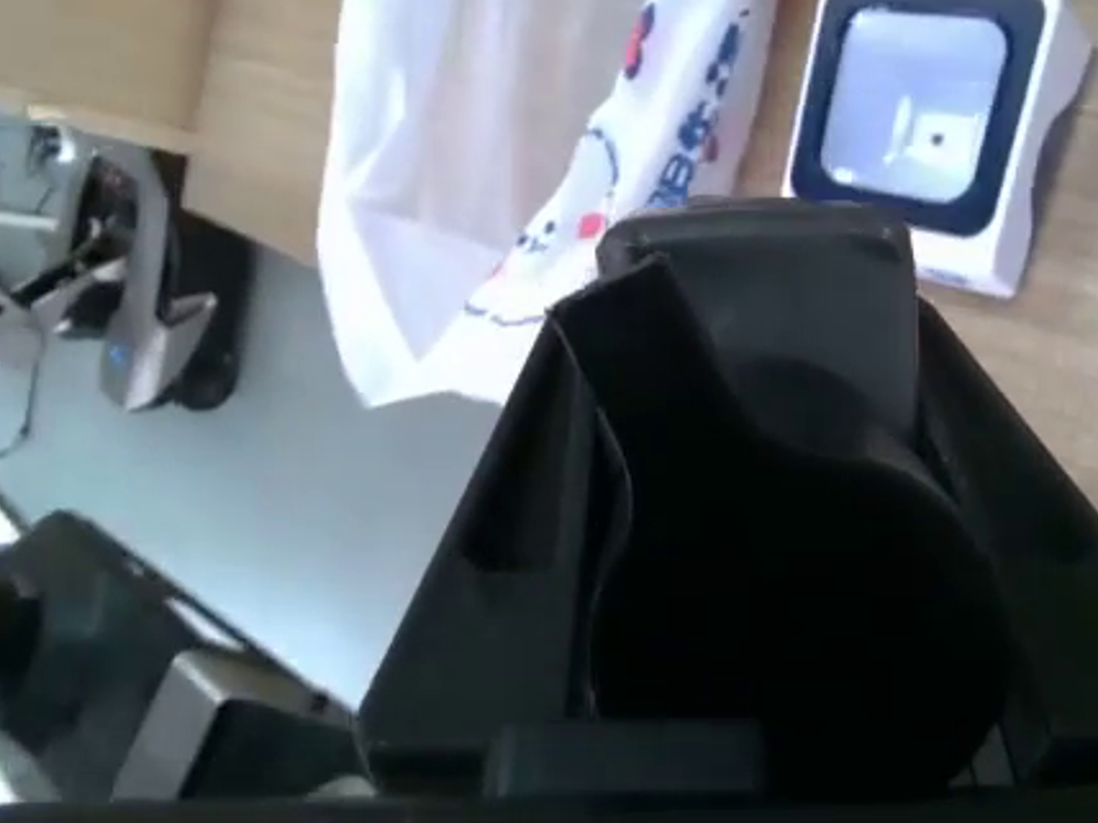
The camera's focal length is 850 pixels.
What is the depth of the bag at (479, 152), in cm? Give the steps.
Physical size ≈ 20.5 cm
Edges: (329, 152), (740, 152)
Size in the image = 740 − 329 = 411 px
Depth = focal length × physical size ÷ size in the image = 850 × 20.5 ÷ 411 = 42.4 cm
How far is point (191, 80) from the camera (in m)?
0.734
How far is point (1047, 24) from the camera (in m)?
0.292
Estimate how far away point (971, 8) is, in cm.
30.4
